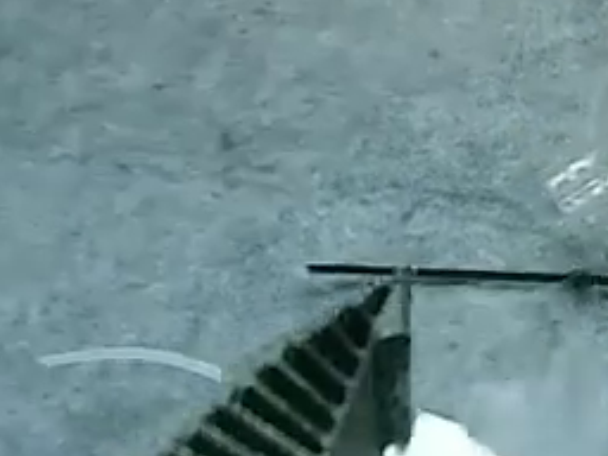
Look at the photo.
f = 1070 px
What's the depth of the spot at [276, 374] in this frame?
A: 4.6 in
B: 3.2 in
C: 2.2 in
A
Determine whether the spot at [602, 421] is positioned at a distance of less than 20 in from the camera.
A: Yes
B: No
A
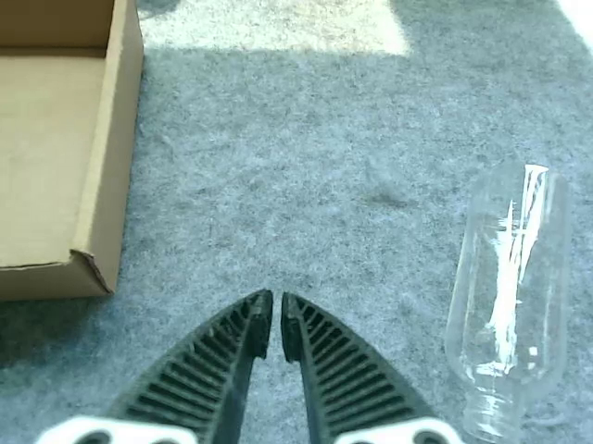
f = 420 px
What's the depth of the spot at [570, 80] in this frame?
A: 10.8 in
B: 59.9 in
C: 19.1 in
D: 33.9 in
A
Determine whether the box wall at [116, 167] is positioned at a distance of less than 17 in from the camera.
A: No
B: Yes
B
